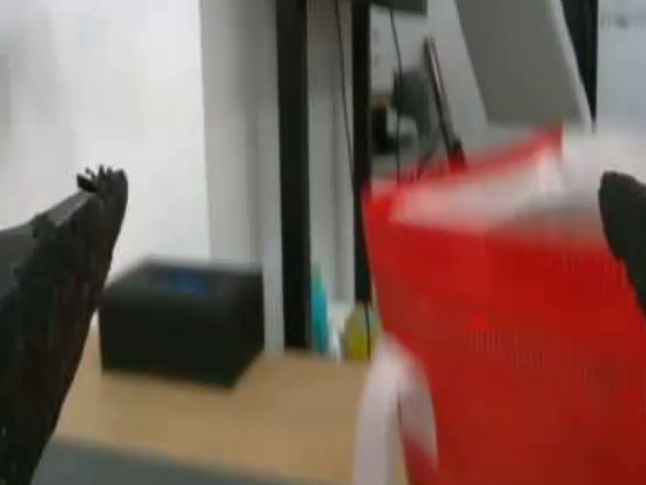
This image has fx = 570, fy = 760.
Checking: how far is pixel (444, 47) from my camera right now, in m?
It's 2.770 m away.
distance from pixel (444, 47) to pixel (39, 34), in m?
Roughly 2.208 m.
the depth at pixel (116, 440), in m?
It's about 0.671 m away.
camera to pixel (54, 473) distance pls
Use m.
Approximately 0.617 m.
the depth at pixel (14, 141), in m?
0.941 m, roughly.
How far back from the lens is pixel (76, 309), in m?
0.102 m or so.
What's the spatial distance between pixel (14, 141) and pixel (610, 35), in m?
My estimate is 2.457 m.
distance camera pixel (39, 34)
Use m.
It's about 0.893 m away.
